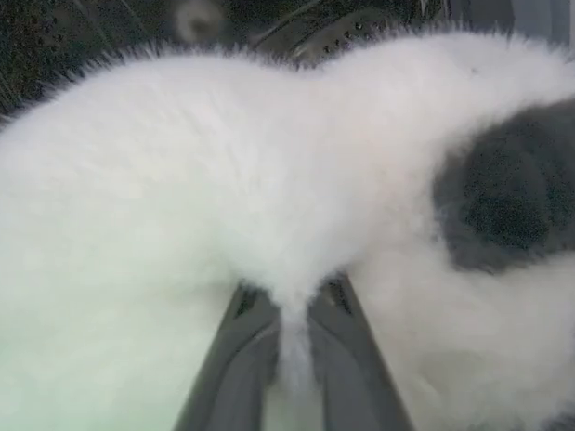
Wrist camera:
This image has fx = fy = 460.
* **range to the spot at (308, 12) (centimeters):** 52
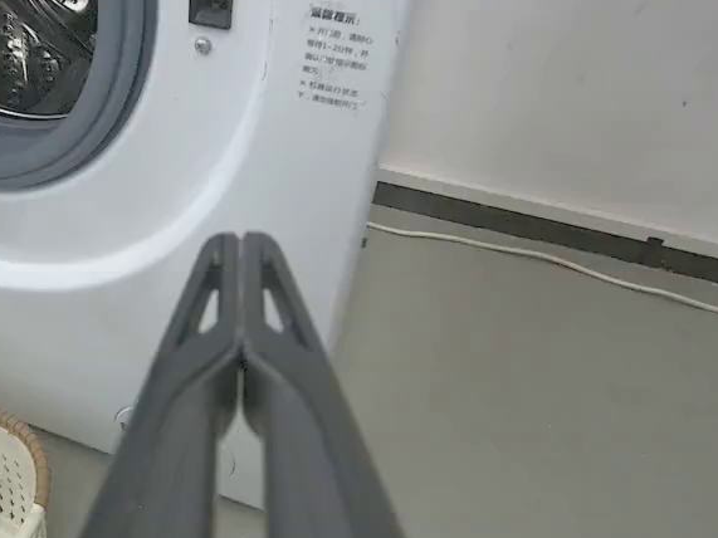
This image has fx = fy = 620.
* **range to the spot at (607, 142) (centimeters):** 85
